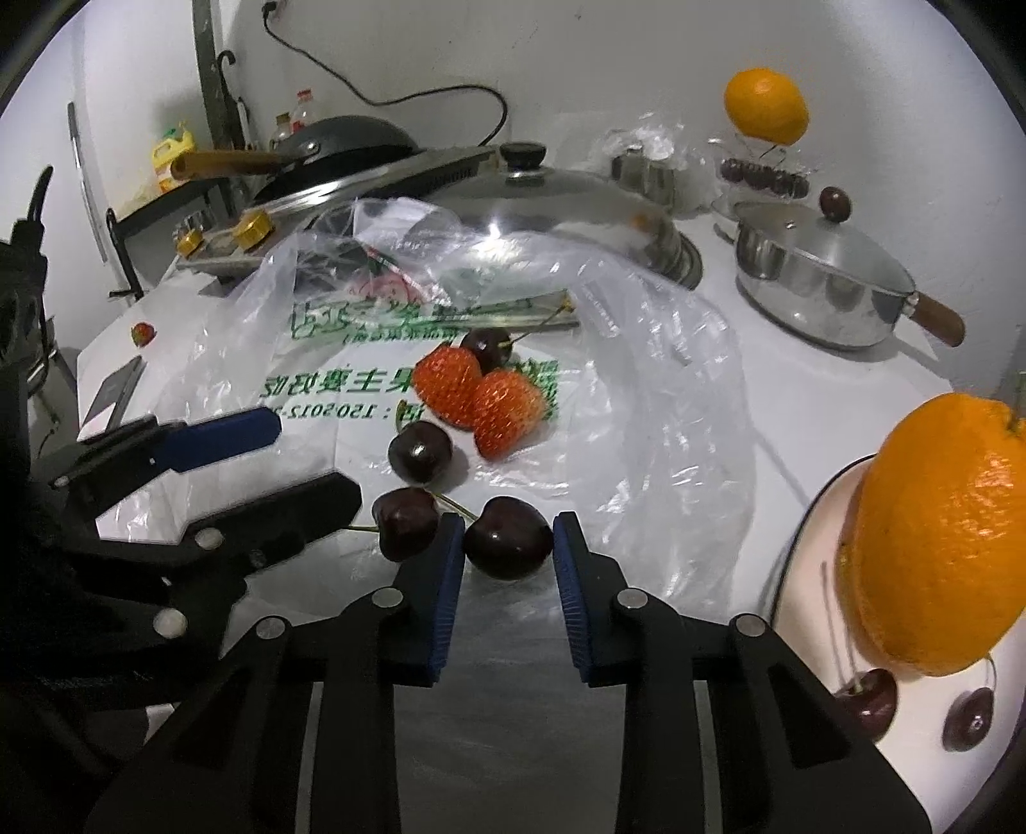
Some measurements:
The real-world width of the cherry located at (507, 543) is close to 24 mm.
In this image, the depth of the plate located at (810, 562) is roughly 101 mm.
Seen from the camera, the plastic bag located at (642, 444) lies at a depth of 128 mm.
